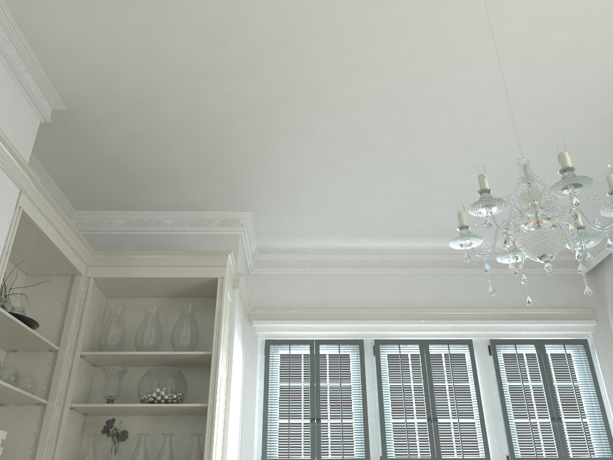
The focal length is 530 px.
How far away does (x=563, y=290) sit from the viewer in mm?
4926

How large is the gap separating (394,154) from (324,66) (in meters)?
0.95

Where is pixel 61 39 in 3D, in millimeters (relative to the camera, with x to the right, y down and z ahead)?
(-1254, -975, 2715)

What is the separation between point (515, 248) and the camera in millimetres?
2140

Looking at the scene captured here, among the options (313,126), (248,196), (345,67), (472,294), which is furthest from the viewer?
(472,294)

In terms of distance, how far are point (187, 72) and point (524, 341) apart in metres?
3.62

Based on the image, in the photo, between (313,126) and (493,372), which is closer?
(313,126)

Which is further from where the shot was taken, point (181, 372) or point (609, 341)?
point (609, 341)

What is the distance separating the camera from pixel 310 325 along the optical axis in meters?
4.72

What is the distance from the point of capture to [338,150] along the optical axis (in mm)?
3556

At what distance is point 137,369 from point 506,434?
9.67 ft

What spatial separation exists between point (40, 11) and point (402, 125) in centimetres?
208

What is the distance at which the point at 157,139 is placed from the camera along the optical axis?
3.44 meters

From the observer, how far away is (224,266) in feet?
12.1

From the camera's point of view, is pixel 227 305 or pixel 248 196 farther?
pixel 248 196

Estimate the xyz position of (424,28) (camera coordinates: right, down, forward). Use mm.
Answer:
(593, -1011, 2664)

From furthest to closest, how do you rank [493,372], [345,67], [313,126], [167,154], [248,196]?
[493,372] → [248,196] → [167,154] → [313,126] → [345,67]

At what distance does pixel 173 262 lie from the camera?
3696mm

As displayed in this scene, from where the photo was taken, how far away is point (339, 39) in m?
2.72

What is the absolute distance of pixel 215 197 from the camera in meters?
4.09

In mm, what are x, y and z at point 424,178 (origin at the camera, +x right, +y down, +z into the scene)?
(855, -376, 3860)

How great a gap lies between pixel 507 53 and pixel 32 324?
118 inches

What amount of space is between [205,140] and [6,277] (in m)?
1.45
